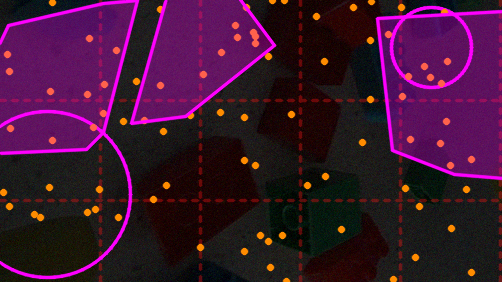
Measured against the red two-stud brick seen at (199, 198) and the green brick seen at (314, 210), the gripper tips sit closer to the red two-stud brick.
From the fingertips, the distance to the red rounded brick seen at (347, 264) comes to 6.5 in.
